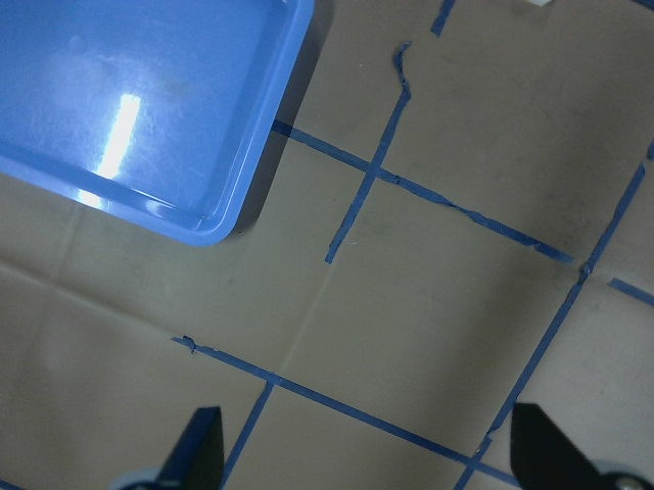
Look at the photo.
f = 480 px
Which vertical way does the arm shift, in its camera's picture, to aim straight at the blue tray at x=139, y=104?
up
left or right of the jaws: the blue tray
left
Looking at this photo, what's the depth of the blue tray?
44.7 cm
